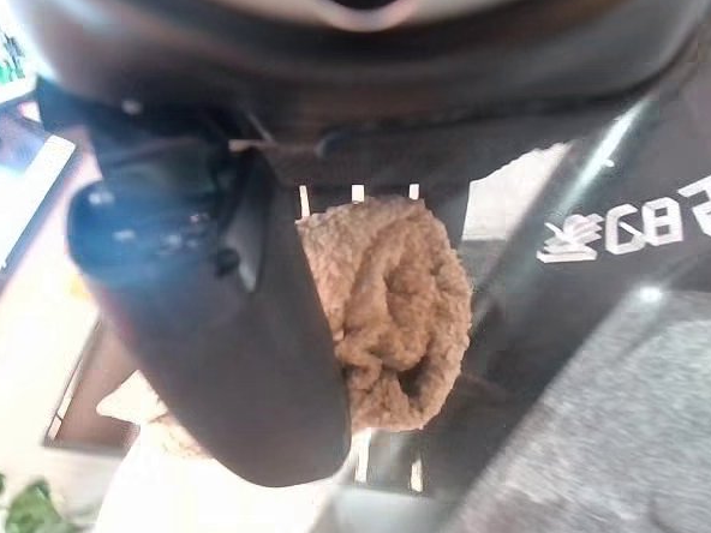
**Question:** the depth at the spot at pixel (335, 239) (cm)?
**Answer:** ~7.9 cm

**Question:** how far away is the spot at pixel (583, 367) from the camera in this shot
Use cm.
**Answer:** ~13.8 cm

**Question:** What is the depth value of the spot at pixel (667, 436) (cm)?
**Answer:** ~11.1 cm

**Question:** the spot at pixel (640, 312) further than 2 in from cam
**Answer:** yes

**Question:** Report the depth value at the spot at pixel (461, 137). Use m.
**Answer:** ~0.059 m

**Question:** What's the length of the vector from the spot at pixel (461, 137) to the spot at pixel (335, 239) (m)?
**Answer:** ~0.033 m

